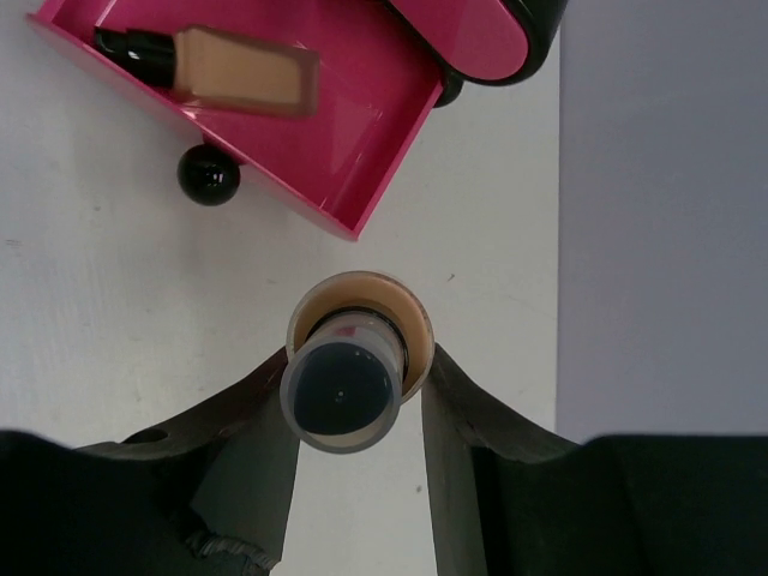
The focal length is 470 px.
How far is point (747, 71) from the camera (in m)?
0.378
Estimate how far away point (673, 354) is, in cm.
45.3
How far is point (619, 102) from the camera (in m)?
0.463
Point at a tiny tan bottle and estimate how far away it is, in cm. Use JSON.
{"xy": [214, 69], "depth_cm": 21.5}
